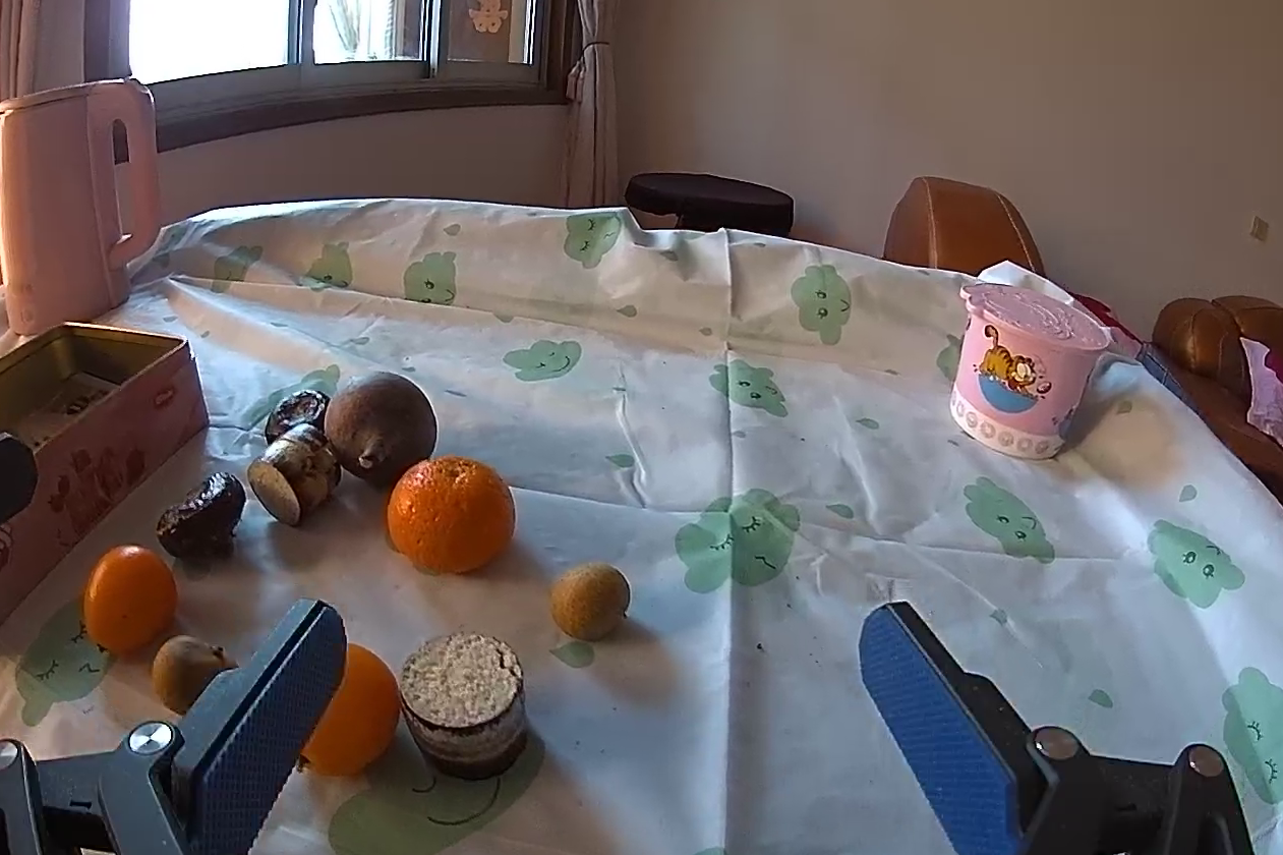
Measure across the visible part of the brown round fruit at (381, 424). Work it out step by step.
Real size: about 4.5 cm
Opposite edges: (340, 459), (423, 391)
Size in pixels = sqrt((423 - 340)^2 + (459 - 391)^2) = 107 px
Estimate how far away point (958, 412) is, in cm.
35.2
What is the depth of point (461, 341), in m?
0.397
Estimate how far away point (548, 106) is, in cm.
213.6
